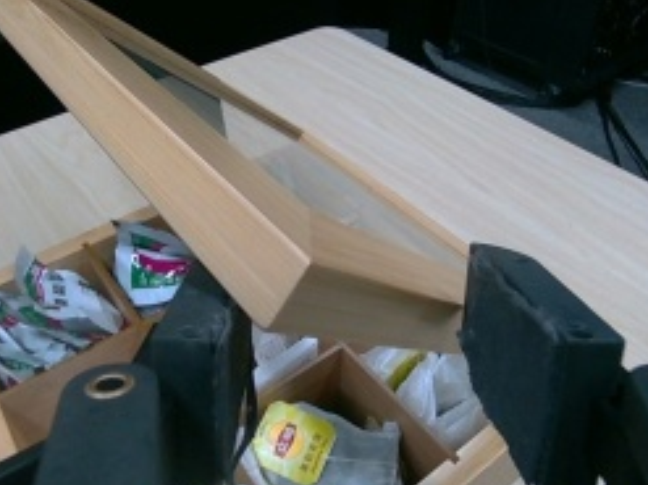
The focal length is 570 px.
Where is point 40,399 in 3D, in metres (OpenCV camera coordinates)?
(-0.130, 0.072, 0.257)

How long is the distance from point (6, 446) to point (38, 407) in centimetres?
3.4

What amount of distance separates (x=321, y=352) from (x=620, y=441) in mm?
204

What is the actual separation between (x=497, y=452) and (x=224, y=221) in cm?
18.9

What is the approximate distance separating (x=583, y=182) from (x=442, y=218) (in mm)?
134

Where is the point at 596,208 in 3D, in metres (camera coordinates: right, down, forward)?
(0.215, -0.027, 0.456)

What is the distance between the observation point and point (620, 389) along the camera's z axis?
0.229 ft

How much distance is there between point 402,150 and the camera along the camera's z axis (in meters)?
0.509

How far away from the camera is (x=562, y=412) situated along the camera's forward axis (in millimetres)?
71

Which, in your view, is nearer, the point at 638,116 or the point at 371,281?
the point at 371,281

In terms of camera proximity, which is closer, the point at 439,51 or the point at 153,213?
the point at 153,213

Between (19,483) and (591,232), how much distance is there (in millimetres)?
442

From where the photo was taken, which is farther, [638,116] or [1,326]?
[638,116]

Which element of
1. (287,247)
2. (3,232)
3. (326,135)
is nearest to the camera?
(287,247)

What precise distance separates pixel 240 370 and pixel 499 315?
3.8 cm

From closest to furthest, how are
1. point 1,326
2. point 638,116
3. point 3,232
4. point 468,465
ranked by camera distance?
point 468,465 → point 1,326 → point 3,232 → point 638,116

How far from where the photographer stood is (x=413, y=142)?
1.699ft

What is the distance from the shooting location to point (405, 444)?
0.814 ft

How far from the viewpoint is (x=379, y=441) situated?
0.241 m

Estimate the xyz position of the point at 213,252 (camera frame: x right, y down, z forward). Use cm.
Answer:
(-1.5, 0.1, 7.9)

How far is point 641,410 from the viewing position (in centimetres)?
6.3

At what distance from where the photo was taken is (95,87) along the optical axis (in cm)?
10.3

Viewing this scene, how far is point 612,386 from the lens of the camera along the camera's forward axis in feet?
0.230
